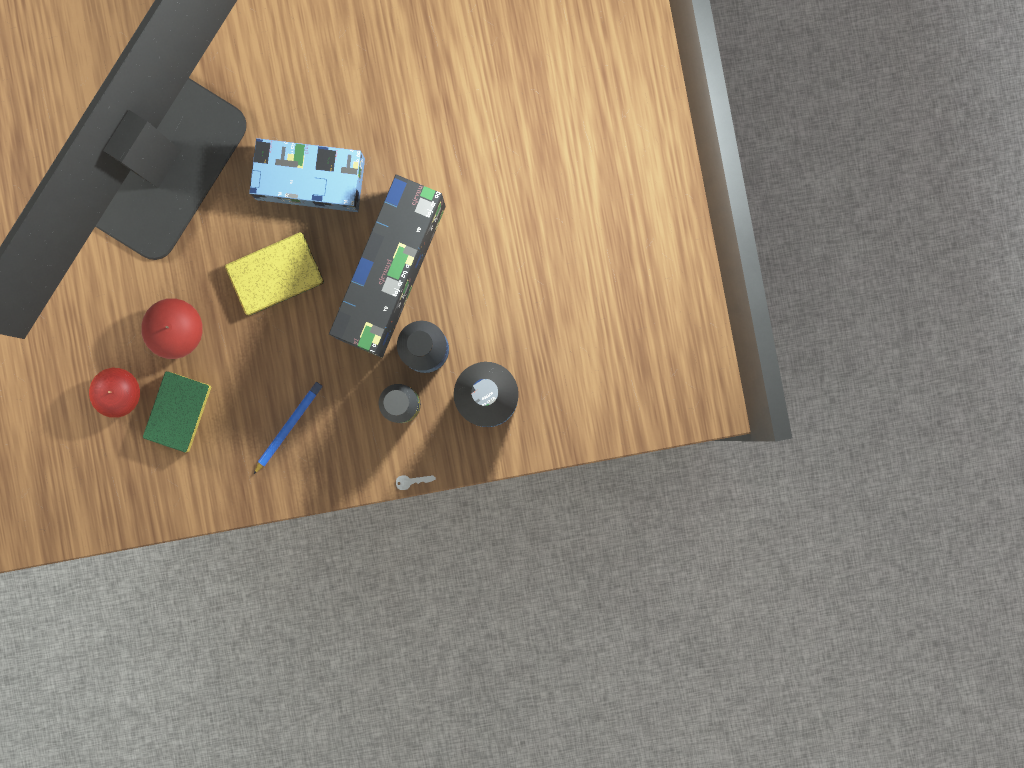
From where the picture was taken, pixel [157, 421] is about 2.86 m away.
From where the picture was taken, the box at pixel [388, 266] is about 2.73 m away.
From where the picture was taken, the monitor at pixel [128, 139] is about 2.62 m away.
